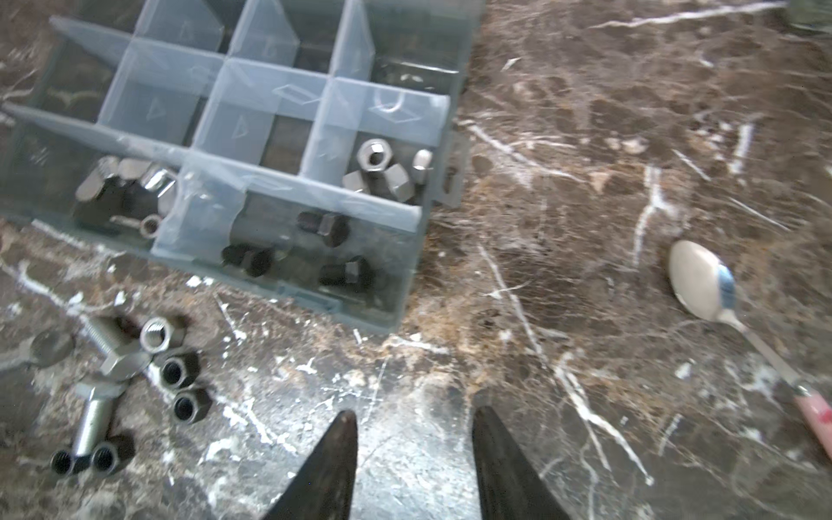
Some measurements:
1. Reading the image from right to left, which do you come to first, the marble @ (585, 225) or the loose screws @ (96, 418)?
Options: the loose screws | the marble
the marble
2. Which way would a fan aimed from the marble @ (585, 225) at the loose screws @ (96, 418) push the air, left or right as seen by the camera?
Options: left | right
left
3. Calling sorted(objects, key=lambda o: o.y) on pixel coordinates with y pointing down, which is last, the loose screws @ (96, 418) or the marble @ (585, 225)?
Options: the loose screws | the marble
the loose screws
